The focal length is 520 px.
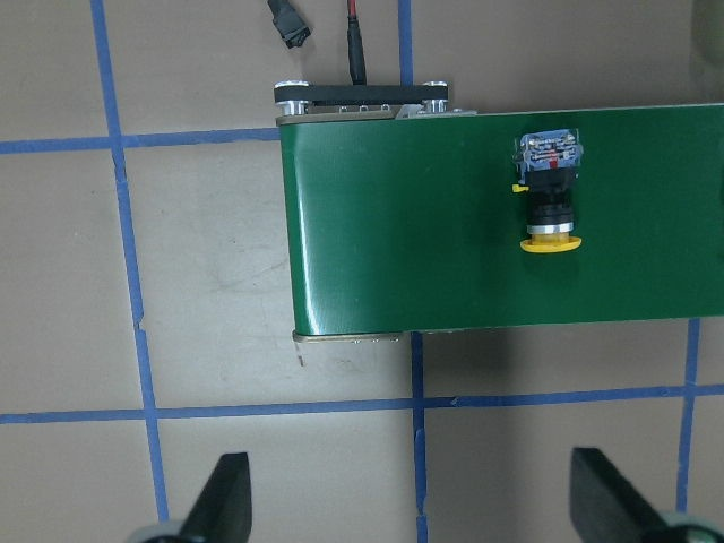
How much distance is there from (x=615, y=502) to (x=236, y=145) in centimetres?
38.2

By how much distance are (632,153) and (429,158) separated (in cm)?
14.0

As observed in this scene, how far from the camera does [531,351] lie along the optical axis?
0.458m

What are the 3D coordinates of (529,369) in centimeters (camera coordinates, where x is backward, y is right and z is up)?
(-46.1, 14.5, -8.4)

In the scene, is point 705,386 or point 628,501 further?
point 705,386

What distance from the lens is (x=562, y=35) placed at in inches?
16.12

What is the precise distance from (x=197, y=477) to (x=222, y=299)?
0.172 m

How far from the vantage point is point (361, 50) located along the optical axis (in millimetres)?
407

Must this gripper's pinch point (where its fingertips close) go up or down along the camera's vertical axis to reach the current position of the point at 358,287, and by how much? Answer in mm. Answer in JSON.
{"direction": "up", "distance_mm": 47}

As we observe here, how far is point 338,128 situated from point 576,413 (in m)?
0.325

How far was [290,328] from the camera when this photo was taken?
1.494 ft

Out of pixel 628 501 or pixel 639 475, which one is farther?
pixel 639 475

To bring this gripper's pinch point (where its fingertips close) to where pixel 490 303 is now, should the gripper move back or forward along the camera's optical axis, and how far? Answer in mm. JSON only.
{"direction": "forward", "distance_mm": 216}

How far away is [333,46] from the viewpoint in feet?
1.350

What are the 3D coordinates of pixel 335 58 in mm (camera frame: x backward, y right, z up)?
(-413, -23, 170)

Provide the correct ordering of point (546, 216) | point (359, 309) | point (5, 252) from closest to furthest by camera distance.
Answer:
1. point (546, 216)
2. point (359, 309)
3. point (5, 252)

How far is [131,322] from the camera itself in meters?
0.455

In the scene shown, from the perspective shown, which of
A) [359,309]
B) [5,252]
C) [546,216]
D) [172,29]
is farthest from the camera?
[5,252]

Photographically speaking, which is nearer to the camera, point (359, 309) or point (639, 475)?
point (359, 309)

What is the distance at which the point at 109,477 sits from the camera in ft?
1.586

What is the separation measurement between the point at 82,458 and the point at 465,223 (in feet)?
1.328

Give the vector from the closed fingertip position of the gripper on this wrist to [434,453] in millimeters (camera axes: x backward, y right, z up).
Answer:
(-316, 51, -105)

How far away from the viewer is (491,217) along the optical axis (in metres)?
0.367

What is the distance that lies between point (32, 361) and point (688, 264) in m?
0.538

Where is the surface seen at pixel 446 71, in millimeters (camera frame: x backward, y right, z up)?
(-415, 64, 160)

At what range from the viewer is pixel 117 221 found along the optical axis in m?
0.439

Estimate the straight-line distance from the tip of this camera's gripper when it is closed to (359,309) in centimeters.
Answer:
21.9
